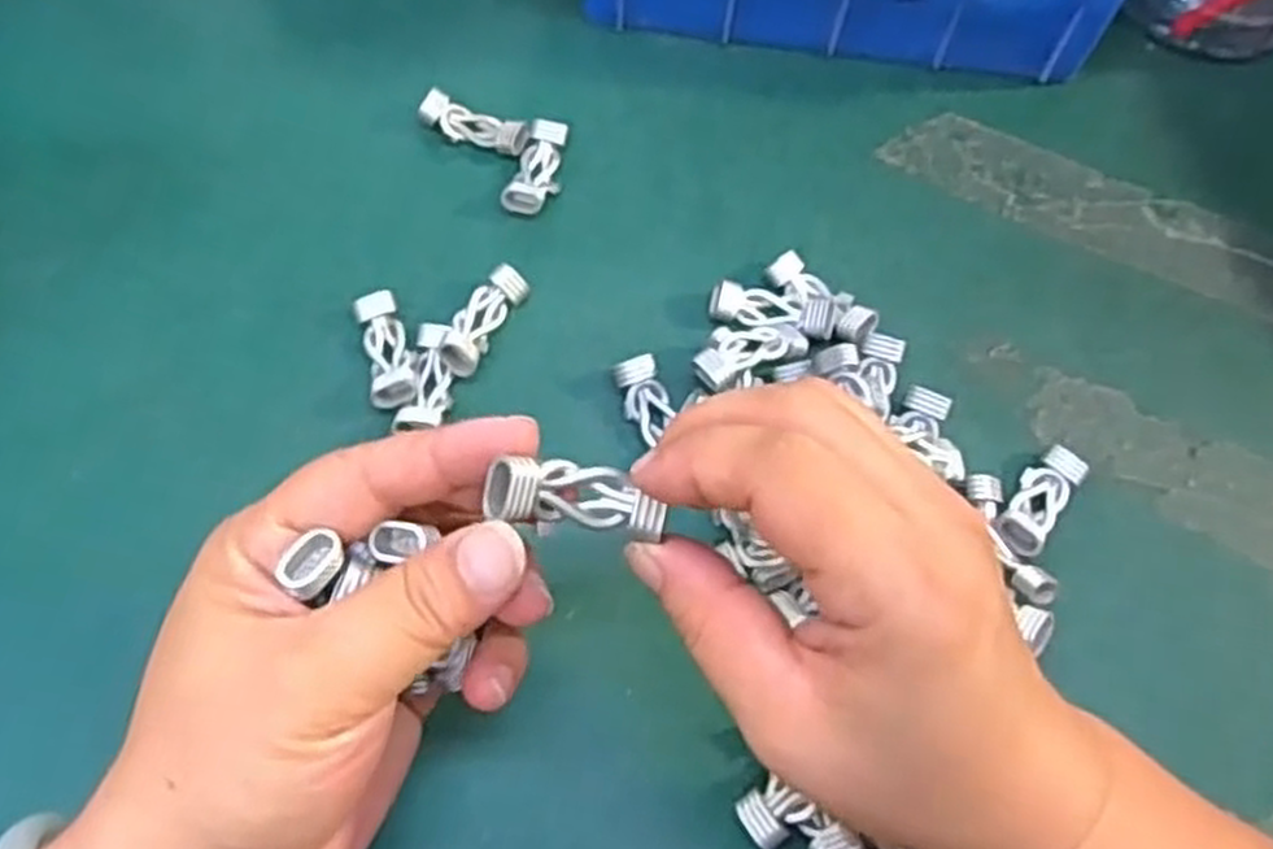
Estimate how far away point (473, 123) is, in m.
0.40
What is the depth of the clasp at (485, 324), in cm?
35.8
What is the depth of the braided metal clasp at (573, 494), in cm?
23.6
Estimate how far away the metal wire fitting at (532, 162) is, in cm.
40.1
